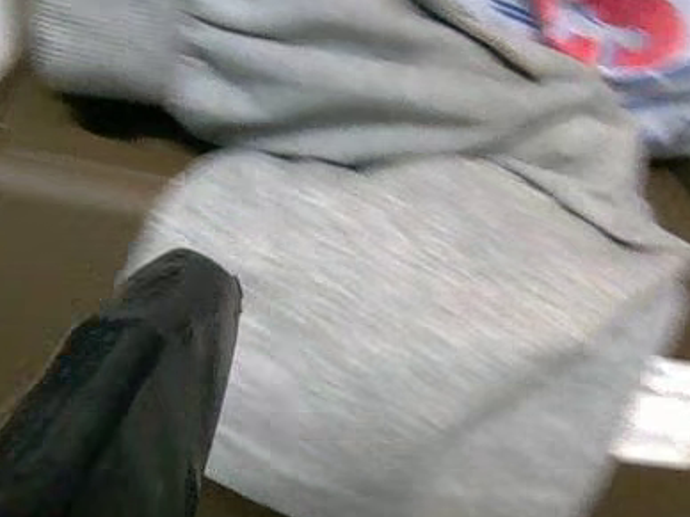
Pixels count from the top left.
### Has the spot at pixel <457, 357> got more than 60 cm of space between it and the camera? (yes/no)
no

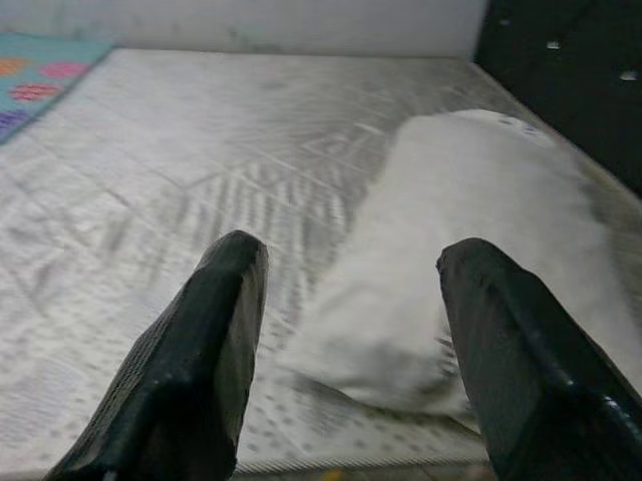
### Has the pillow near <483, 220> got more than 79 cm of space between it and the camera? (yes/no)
no

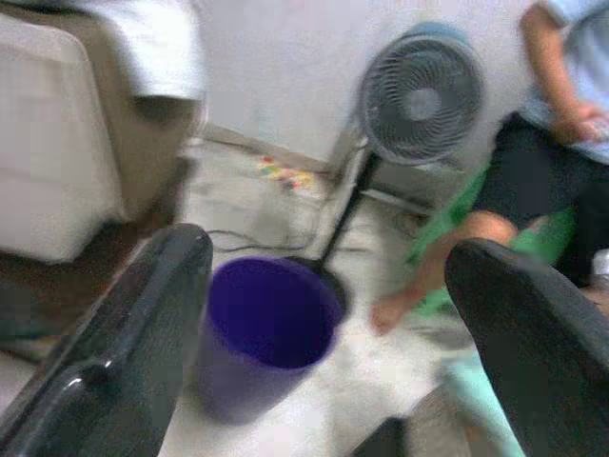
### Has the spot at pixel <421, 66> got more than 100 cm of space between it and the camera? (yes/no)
no

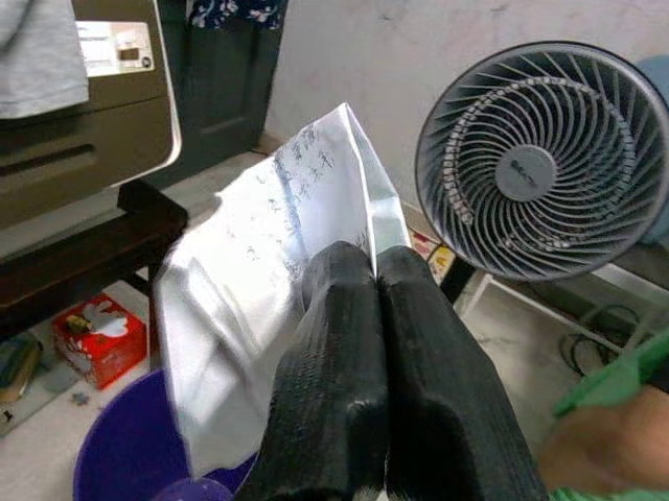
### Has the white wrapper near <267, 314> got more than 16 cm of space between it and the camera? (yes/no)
no

